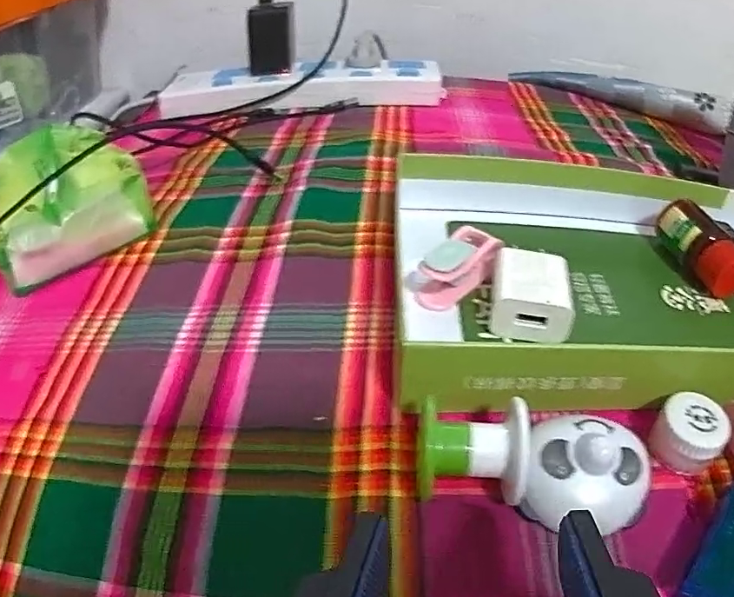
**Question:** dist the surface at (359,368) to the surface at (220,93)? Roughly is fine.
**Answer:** 34 cm

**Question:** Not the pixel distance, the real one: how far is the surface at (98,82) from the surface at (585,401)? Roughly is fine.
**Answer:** About 68 cm apart.

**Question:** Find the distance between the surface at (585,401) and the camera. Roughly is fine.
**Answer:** Approximately 18 cm.

